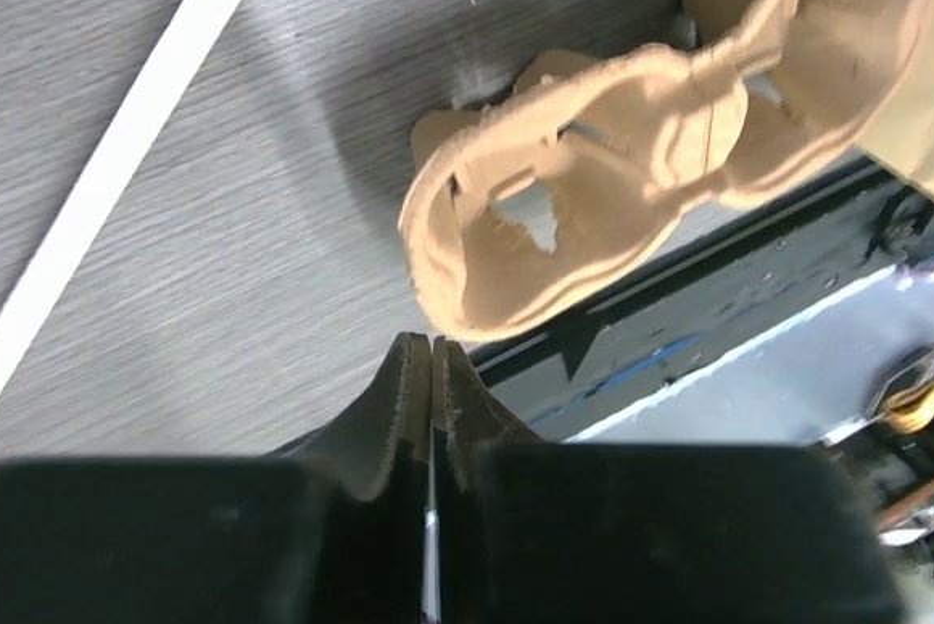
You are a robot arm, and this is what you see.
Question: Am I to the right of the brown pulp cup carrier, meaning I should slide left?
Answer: no

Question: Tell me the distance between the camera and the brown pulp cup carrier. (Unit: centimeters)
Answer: 20.0

